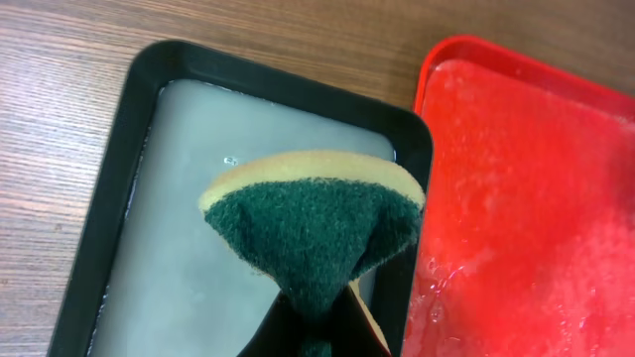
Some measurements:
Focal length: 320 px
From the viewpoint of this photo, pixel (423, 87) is 9.8 inches away.
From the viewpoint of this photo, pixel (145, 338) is 7.7 inches away.
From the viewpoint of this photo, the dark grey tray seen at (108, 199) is 6.8 inches away.
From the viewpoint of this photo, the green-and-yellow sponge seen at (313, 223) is 2.8 inches away.
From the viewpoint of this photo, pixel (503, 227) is 10.7 inches away.
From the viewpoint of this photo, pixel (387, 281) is 8.8 inches away.
